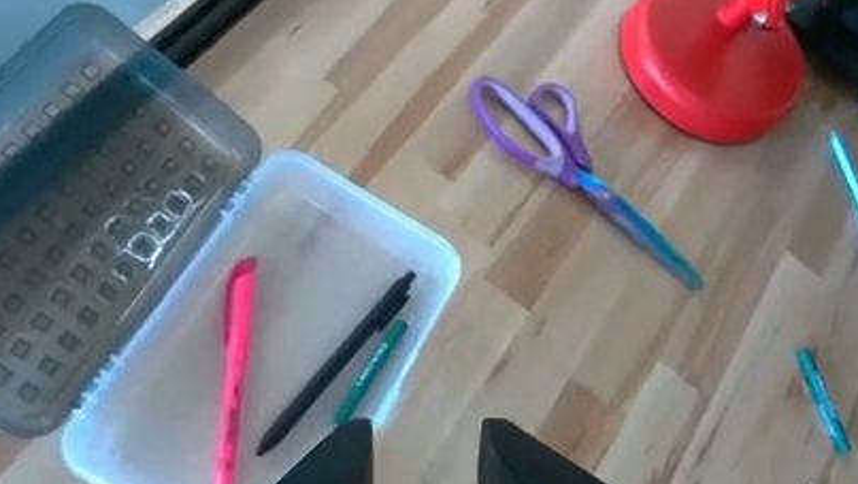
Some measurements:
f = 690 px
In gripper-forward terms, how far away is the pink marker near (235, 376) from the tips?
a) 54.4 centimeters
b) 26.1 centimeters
b
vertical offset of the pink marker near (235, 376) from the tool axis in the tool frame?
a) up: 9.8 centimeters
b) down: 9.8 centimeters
b
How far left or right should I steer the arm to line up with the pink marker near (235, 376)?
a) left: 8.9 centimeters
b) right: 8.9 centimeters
a
